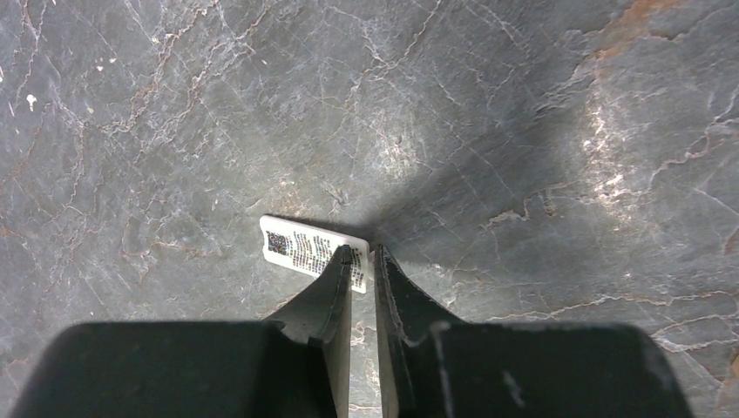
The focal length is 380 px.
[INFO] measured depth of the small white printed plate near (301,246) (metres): 0.171
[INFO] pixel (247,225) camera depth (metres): 0.179
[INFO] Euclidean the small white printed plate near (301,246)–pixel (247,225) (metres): 0.029
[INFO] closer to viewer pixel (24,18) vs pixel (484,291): pixel (484,291)
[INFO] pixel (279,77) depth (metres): 0.142
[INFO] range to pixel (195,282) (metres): 0.212
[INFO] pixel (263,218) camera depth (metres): 0.172
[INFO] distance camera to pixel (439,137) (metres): 0.128
